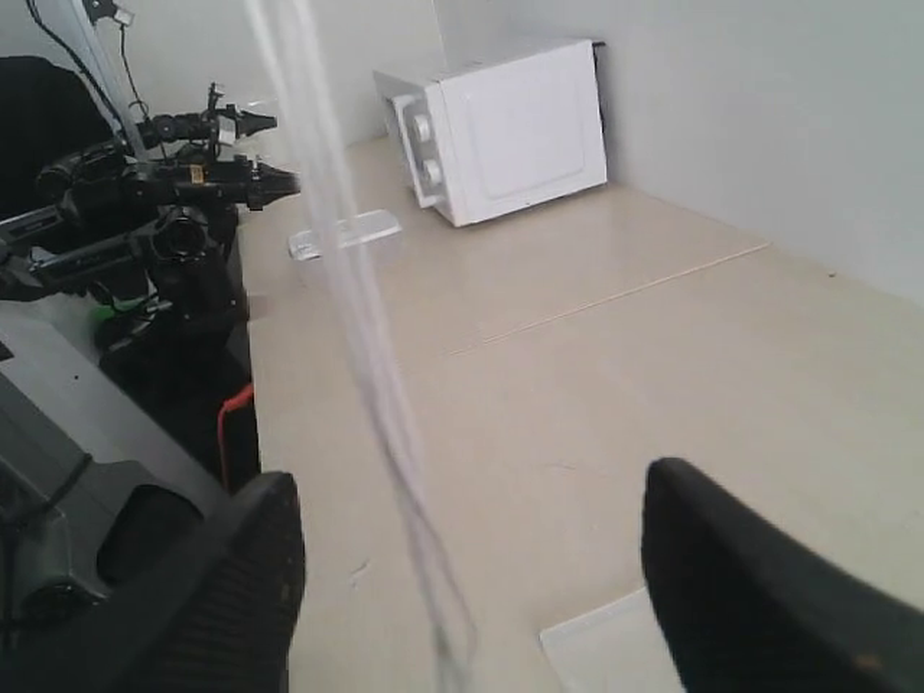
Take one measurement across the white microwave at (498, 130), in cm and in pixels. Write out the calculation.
Real size ≈ 34.6 cm
Endpoints: (400, 151), (599, 110)
Size in pixels = √((599 - 400)² + (151 - 110)²) = 203 px
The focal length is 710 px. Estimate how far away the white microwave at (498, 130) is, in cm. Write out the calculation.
Distance from the camera = focal length · real size / size in pixels = 710 · 34.6 / 203 = 121.0 cm
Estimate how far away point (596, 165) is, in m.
1.232
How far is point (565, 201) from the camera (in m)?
1.245
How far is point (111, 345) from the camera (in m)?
1.234
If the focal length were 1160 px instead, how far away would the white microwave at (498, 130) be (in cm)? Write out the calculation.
Distance from the camera = focal length · real size / size in pixels = 1160 · 34.6 / 203 = 197.7 cm
